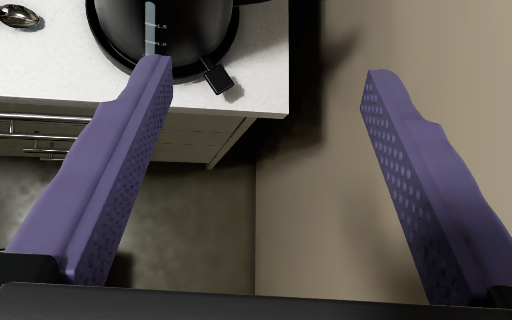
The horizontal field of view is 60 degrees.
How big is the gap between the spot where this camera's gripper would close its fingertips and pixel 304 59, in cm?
87.2

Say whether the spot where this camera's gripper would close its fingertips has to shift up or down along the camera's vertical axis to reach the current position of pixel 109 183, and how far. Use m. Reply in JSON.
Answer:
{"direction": "down", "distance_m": 0.034}

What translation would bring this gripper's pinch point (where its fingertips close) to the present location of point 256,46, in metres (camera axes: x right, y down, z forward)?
(-0.004, -0.118, 0.407)

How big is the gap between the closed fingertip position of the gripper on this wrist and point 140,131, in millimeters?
61

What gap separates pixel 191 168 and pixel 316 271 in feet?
2.23

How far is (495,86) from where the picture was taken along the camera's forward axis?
421 mm

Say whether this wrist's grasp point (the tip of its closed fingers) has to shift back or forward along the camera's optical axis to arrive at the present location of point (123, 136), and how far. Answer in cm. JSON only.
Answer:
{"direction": "back", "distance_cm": 5.1}

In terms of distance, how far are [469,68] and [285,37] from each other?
0.756 ft

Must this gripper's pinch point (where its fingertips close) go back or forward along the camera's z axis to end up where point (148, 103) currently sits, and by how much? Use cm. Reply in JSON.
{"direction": "back", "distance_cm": 3.6}

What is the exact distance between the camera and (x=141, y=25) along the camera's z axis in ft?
1.41

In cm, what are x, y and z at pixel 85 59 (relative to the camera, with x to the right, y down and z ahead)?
(-20.2, -11.9, 52.5)

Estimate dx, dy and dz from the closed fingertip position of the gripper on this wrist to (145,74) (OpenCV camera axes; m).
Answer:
(-0.041, 0.001, -0.021)

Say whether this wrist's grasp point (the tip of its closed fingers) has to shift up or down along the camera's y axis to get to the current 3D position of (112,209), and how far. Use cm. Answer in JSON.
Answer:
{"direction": "down", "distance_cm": 3.9}

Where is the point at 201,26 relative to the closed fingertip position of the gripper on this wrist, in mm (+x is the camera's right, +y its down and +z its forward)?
(-60, -106, 281)

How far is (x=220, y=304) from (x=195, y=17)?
0.40m

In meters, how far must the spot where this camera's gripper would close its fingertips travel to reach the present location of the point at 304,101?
0.84

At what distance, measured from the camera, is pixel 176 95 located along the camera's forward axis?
54.2cm

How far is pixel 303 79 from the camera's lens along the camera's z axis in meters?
1.01

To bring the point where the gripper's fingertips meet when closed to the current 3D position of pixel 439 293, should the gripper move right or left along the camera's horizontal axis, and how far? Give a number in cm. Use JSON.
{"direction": "right", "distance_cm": 3.4}

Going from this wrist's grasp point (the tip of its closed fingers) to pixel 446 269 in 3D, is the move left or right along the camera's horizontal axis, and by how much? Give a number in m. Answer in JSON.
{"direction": "right", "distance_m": 0.034}
